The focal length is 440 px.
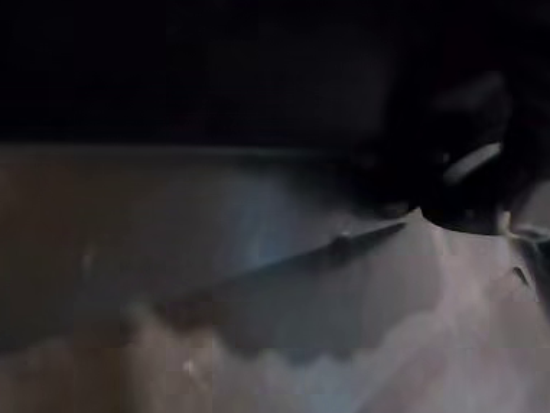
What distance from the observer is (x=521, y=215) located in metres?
0.09

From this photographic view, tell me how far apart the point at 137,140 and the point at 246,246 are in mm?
26

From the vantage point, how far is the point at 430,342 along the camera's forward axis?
123 mm

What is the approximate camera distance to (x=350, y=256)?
0.10 m

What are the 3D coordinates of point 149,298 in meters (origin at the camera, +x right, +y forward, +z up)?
(-0.019, 0.065, -0.014)

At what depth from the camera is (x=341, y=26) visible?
0.07m

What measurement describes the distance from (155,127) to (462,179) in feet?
0.24

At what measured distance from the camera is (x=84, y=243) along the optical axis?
6.1 cm

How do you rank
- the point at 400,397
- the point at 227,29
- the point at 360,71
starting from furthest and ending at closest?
the point at 400,397
the point at 360,71
the point at 227,29

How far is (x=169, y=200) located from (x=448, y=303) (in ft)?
0.34

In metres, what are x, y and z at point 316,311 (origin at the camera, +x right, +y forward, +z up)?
(0.009, 0.091, -0.023)

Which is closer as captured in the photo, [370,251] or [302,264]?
[302,264]

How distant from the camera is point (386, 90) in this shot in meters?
0.09

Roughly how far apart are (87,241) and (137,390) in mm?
22

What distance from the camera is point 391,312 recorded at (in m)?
0.11

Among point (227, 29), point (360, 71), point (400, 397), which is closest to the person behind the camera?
point (227, 29)

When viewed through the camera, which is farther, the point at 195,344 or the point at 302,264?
the point at 302,264

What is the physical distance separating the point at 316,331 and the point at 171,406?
0.123ft

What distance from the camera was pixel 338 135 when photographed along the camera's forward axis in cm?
9.7

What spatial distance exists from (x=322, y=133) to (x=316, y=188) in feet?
0.04

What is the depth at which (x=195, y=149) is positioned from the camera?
0.08 m

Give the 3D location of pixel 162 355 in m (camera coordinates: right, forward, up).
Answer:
(-0.017, 0.063, -0.022)
